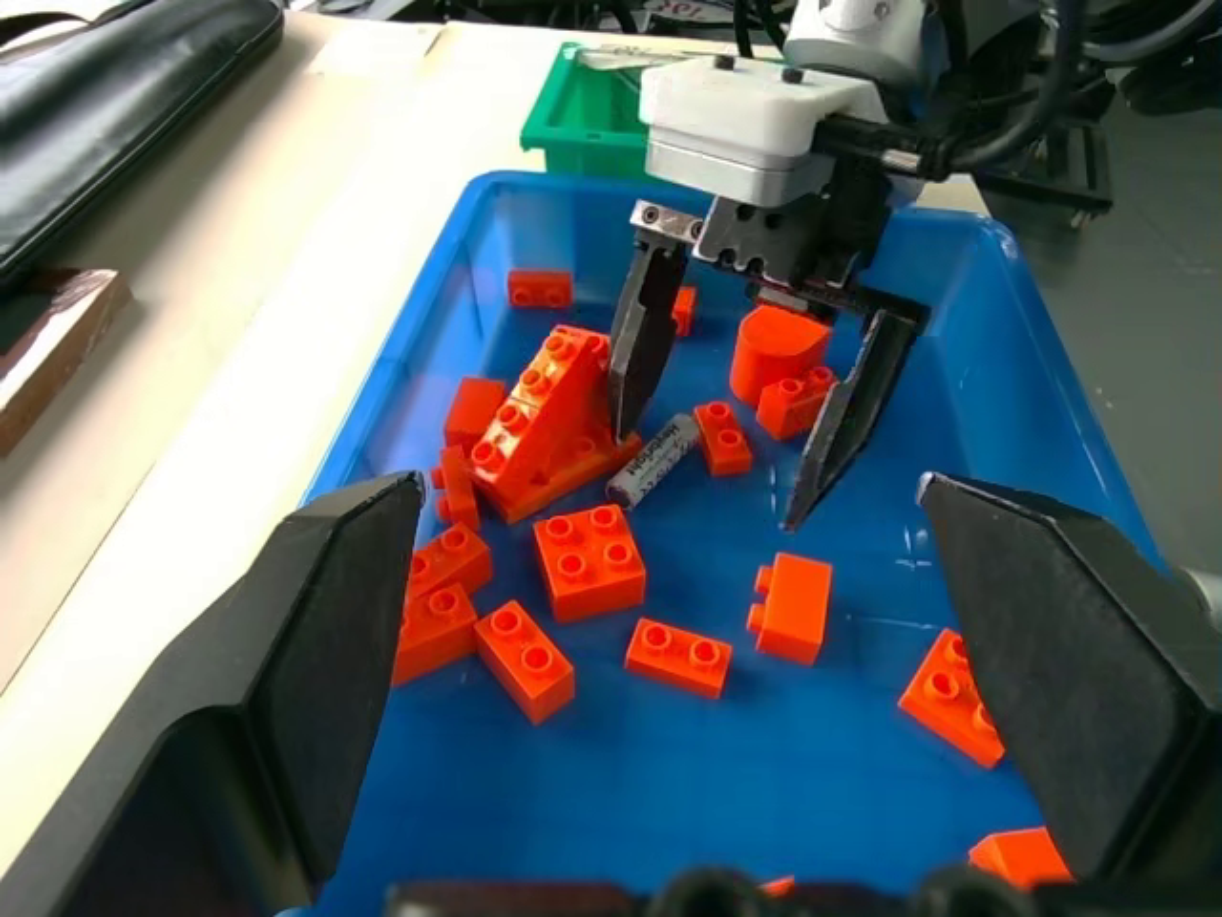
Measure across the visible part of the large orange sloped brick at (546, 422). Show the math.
Real span ≈ 4.2 cm
Edges: (521, 375), (581, 484)
Apparent span = √((581 - 521)² + (484 - 375)²) = 124 px
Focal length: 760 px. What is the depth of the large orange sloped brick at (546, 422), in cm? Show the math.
Depth = focal length × real span / apparent span = 760 × 4.2 / 124 = 25.7 cm
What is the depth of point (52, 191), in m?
0.340
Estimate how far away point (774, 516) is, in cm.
26.0
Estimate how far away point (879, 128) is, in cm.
16.7
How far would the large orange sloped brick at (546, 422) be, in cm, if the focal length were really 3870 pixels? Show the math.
Depth = focal length × real span / apparent span = 3870 × 4.2 / 124 = 131.1 cm
